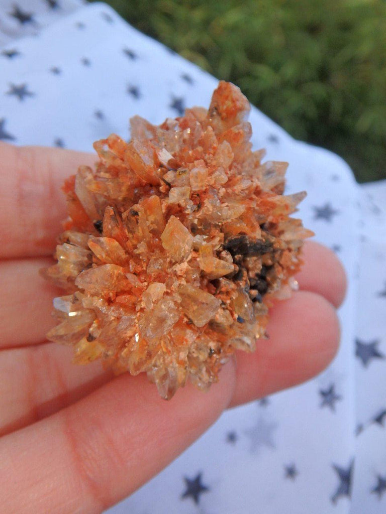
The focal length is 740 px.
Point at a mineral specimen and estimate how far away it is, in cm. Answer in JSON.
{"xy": [174, 246], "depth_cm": 11.1}
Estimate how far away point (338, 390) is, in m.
0.16
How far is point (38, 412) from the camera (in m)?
0.13
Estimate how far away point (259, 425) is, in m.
0.15
